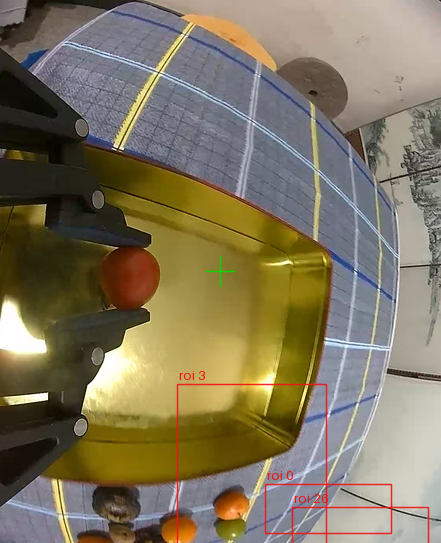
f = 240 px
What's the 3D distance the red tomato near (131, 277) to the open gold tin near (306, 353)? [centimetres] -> 15.6 centimeters.
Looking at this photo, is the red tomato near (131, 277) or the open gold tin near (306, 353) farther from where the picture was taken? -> The open gold tin.
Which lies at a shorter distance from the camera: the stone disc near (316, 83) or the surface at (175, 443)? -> The surface at (175, 443).
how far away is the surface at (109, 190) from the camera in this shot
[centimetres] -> 13.9 centimeters.
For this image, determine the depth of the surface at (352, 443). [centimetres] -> 33.7 centimeters.
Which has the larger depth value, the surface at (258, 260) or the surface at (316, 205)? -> The surface at (316, 205).
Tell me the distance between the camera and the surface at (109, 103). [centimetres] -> 14.1 centimeters.
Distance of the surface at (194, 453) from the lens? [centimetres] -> 14.7 centimeters.
